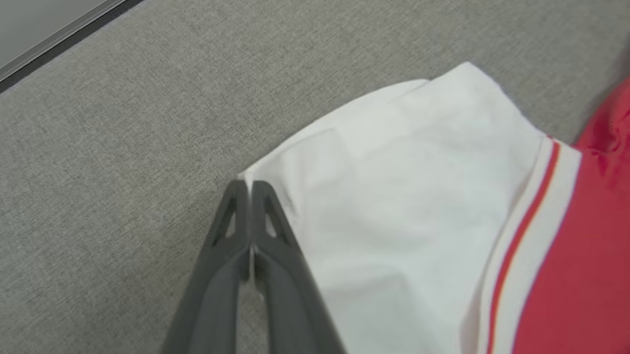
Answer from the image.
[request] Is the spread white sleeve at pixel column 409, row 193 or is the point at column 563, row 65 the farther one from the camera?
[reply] The point at column 563, row 65.
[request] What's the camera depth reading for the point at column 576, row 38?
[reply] 21.3 centimeters.
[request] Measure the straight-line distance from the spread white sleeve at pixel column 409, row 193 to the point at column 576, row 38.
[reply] 14.8 centimeters.
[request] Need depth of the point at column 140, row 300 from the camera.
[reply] 12.9 centimeters.
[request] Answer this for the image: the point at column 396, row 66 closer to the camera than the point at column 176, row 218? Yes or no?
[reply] No.
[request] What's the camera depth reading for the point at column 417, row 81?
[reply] 18.0 centimeters.
